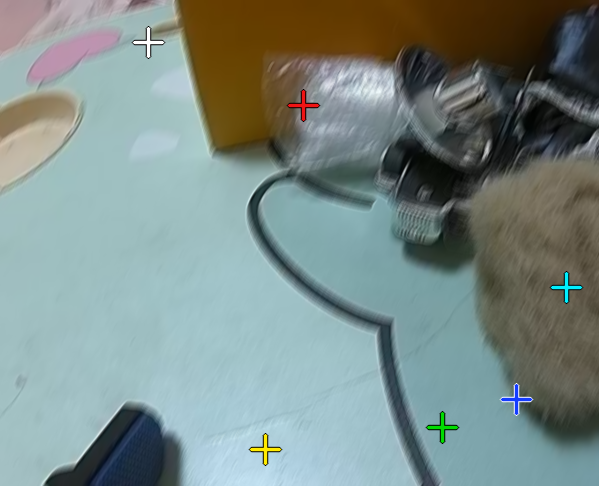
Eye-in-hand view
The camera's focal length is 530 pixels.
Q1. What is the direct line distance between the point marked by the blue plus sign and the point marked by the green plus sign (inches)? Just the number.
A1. 0.7

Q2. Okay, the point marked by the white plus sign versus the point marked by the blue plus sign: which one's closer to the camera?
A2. point marked by the blue plus sign

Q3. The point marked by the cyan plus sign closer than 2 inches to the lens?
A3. no

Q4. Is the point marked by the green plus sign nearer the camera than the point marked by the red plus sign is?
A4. yes

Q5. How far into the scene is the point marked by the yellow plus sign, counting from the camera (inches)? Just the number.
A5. 4.4

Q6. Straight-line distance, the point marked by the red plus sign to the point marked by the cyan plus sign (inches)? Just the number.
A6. 3.7

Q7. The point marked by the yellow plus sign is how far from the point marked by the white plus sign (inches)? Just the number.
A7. 8.6

